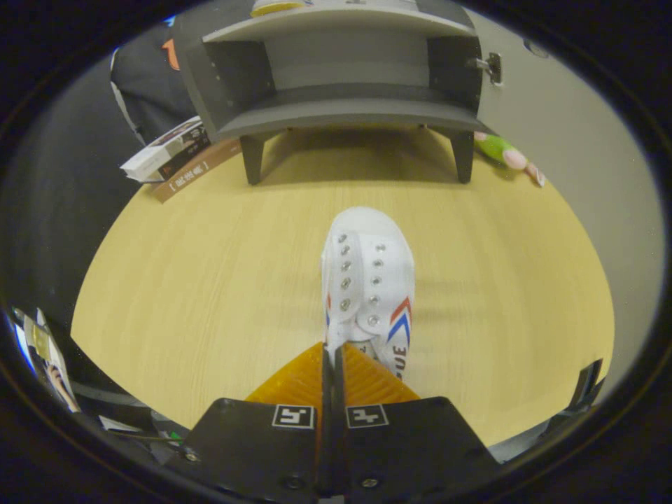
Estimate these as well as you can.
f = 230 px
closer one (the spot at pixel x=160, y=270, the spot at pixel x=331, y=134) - the spot at pixel x=160, y=270
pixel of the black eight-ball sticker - black eight-ball sticker not visible
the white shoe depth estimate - 0.145 metres
